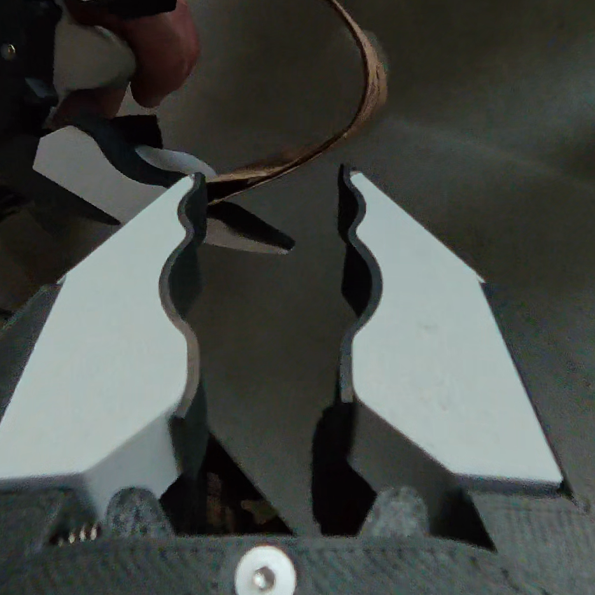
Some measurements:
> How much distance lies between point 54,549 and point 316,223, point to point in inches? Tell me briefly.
Estimated: 8.1 in.
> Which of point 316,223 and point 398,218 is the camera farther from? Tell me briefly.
That would be point 316,223.
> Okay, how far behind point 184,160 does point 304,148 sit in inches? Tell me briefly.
2.1 in farther.
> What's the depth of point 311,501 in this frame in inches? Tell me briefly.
I'd estimate 8.1 in.
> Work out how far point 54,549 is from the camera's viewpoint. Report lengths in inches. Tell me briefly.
The depth is 2.1 in.
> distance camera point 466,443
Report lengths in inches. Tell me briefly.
Maybe 2.8 in.
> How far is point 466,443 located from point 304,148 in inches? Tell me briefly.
Around 8.5 in.
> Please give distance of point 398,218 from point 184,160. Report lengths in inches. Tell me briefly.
They're about 5.0 in apart.
